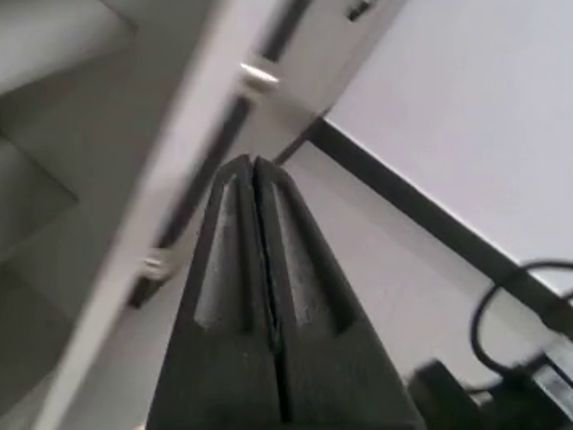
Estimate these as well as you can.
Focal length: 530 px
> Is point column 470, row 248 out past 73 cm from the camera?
yep
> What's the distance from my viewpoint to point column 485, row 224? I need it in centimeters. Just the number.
117.4
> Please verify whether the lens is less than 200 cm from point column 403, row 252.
yep
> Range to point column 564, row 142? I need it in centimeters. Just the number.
102.4
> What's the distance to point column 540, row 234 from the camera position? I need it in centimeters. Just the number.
113.9
